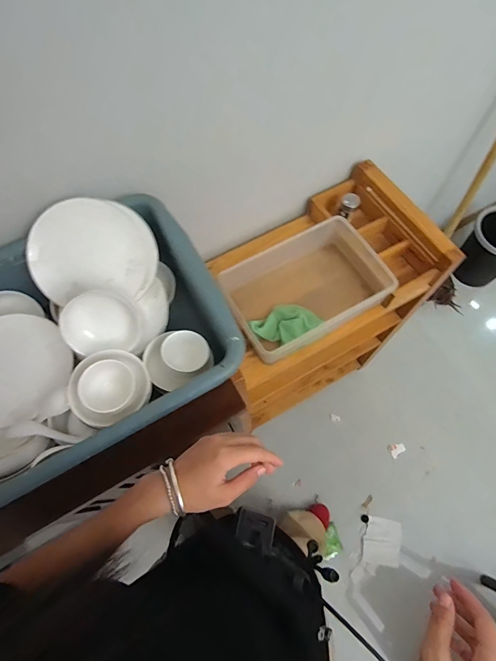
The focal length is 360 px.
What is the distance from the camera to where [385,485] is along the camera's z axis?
1471mm

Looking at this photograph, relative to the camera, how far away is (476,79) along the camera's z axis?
109.4cm

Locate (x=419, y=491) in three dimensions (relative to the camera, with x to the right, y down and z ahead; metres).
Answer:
(0.720, 0.676, 1.498)

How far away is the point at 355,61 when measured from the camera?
93.4 cm

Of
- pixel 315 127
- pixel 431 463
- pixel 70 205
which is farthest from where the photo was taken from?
pixel 431 463

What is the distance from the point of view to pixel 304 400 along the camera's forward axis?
61.37 inches

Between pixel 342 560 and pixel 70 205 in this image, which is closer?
pixel 70 205

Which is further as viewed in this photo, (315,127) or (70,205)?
(315,127)

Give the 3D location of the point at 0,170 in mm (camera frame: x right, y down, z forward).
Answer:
(-328, -212, 471)

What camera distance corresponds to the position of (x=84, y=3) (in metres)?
0.45

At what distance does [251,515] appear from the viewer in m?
0.49

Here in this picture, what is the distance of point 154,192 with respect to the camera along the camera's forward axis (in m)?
0.79

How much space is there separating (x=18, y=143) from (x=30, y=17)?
14.3cm

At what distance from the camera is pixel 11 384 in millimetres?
598

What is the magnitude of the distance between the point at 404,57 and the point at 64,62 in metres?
0.95

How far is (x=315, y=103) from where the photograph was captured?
95.6 centimetres

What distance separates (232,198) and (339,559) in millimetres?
1333

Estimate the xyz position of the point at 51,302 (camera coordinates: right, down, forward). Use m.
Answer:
(-0.349, -0.050, 0.633)

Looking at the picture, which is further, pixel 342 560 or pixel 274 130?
pixel 342 560

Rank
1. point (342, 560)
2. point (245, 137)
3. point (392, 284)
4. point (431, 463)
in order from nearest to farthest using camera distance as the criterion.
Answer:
point (392, 284) → point (245, 137) → point (342, 560) → point (431, 463)

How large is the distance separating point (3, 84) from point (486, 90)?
1347 mm

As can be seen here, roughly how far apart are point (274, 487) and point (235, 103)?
132.2 cm

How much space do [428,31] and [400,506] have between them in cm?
162.6
